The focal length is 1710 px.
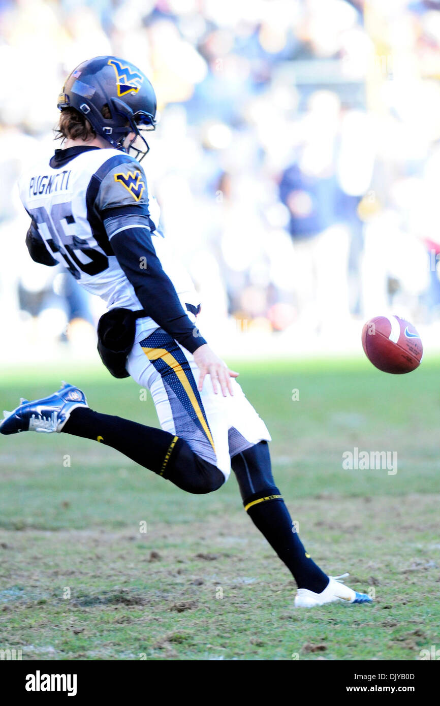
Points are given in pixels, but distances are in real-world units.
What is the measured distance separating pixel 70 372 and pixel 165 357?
17.7 m

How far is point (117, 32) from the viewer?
107 feet

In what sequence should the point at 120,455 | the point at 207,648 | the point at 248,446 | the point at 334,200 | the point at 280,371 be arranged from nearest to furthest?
the point at 207,648 → the point at 248,446 → the point at 120,455 → the point at 280,371 → the point at 334,200

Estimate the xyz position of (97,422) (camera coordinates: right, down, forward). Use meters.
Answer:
(-0.43, 0.25, 6.00)

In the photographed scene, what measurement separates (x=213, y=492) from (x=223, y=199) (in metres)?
19.8

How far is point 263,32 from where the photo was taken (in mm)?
34437

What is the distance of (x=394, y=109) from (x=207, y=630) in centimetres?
2979

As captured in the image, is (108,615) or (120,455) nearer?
(108,615)

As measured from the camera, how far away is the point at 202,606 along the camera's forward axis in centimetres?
637

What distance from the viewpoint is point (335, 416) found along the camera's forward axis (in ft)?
57.9

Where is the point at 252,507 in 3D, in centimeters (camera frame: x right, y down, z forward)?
(12, 57, 632)

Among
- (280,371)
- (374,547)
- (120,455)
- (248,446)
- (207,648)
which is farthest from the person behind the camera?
(280,371)

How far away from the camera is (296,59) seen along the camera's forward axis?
114ft

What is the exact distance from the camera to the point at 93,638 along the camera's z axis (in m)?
5.62

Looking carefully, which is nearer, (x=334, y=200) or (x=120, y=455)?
(x=120, y=455)

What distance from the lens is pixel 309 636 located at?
18.2ft

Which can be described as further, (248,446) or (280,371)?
(280,371)

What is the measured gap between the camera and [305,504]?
34.9ft

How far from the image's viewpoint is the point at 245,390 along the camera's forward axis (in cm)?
1980

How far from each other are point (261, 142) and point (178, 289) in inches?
1048

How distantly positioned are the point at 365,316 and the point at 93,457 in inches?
719

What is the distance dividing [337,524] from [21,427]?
12.4 feet

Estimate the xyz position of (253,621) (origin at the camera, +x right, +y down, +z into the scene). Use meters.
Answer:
(0.12, 0.93, 5.93)
